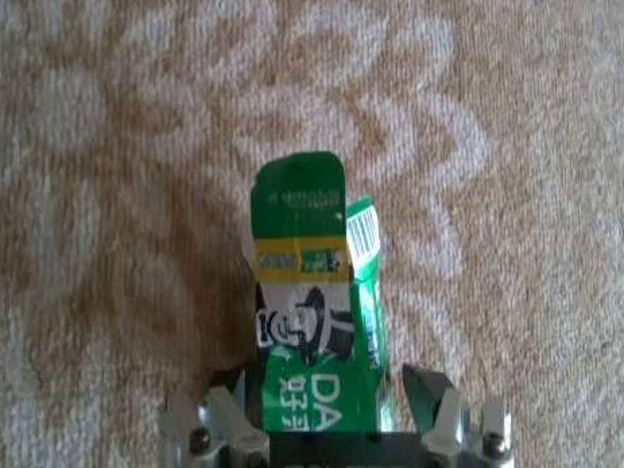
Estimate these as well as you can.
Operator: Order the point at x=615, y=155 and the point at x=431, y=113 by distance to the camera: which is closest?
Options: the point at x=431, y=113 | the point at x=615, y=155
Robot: the point at x=431, y=113
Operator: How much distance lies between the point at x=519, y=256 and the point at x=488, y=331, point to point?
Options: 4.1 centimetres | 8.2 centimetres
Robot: 4.1 centimetres
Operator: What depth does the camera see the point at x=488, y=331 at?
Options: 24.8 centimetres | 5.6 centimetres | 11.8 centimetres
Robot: 24.8 centimetres
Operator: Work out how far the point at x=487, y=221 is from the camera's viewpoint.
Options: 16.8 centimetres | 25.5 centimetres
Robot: 25.5 centimetres
